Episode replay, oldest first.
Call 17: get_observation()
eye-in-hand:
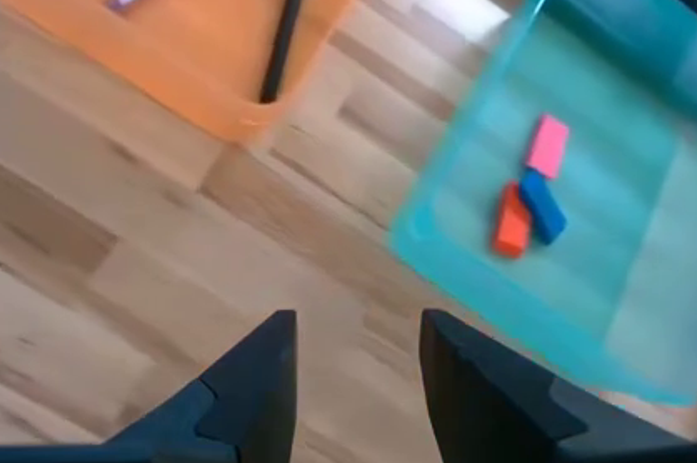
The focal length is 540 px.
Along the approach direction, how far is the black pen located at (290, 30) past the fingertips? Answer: ~10.6 inches
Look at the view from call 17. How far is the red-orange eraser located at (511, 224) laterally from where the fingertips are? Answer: right 4.5 inches
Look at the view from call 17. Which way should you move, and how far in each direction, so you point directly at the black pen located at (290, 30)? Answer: left 1.1 inches, up 2.3 inches
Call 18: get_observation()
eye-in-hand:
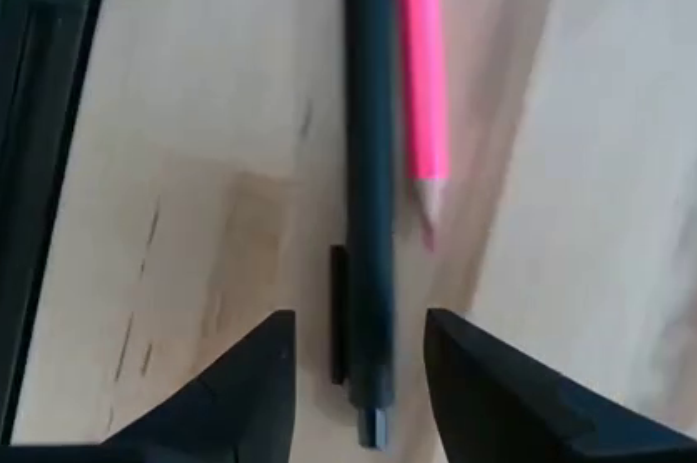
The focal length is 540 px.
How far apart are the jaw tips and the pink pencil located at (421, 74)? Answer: ~2.1 inches
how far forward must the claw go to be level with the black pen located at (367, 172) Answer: ~0.6 inches
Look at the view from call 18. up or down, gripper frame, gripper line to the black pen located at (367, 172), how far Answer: up 1.2 inches
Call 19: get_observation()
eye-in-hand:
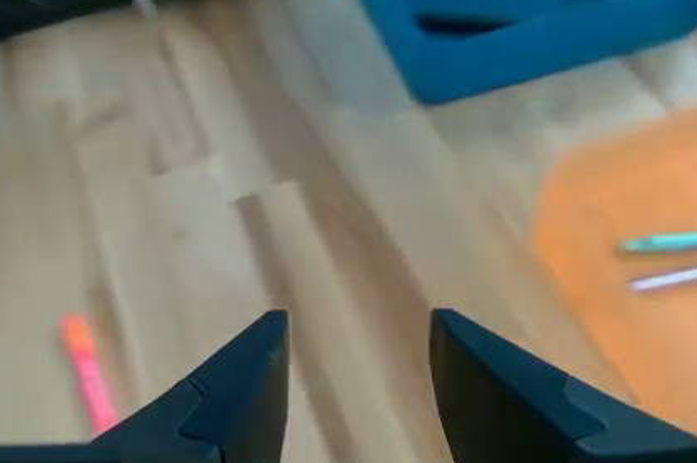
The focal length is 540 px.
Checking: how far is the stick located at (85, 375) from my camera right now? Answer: ~12.3 inches
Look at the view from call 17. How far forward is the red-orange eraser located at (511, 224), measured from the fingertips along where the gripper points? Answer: ~9.3 inches
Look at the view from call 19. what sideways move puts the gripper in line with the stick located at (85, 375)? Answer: left 5.7 inches
